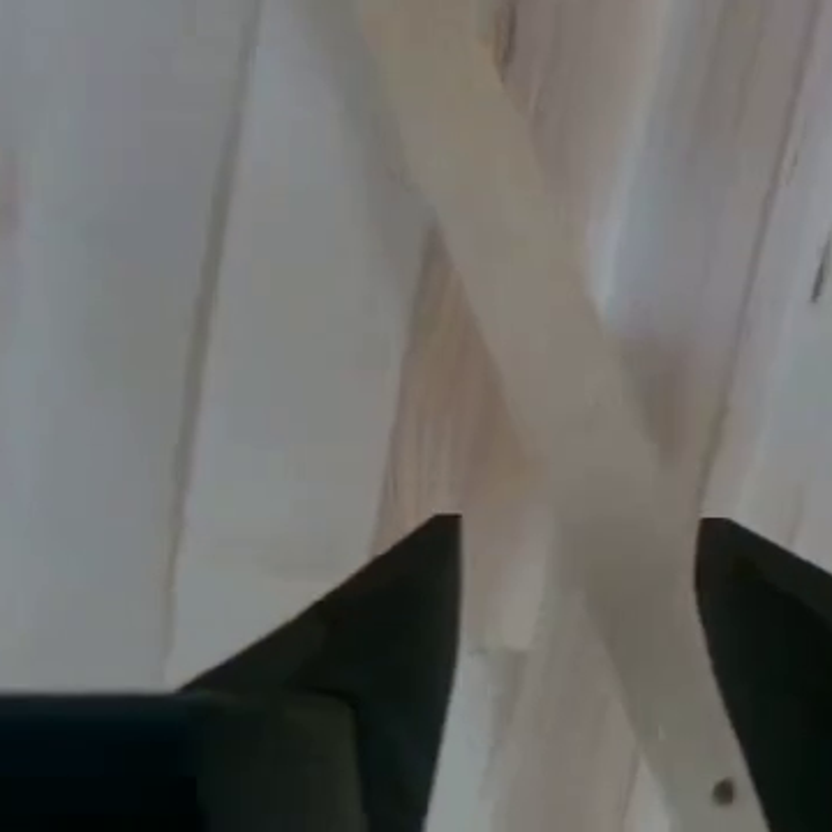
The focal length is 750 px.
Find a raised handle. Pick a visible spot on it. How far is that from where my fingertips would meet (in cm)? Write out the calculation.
Where the fingertips would meet: pixel (584, 548), depth ≈ 10.9 cm
Raised handle: pixel (535, 370), depth ≈ 17.9 cm
Forward = object depth - fingertip depth = 17.9 - 10.9 = 7.0 cm
Right of the fingertips ≈ -0.5 cm
Down from the fingertips ≈ -3.0 cm
Distance = √(forward² + right² + down²) = √(7.0² + (-0.5)² + (-3.0)²) = 7.6 cm
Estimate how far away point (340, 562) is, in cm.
18.2
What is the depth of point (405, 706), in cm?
7.2
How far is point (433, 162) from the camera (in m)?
0.17
